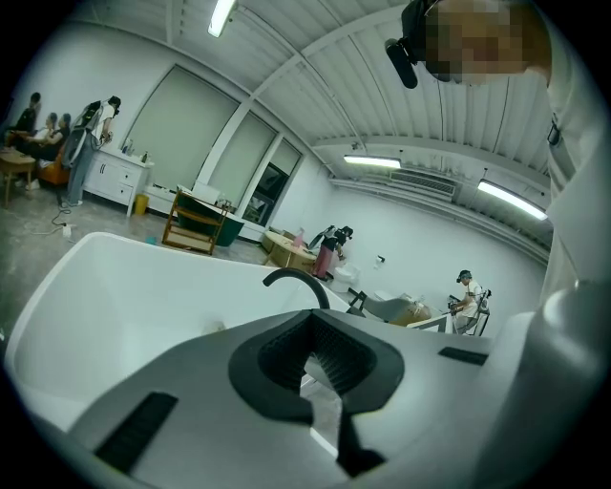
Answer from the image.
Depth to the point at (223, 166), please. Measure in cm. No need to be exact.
around 229 cm
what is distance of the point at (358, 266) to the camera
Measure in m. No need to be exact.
around 3.27 m
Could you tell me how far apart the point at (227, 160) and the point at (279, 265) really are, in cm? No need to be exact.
around 224 cm
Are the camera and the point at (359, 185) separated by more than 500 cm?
no
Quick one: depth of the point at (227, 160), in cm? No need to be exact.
around 229 cm
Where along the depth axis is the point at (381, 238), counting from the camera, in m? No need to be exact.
around 3.07 m
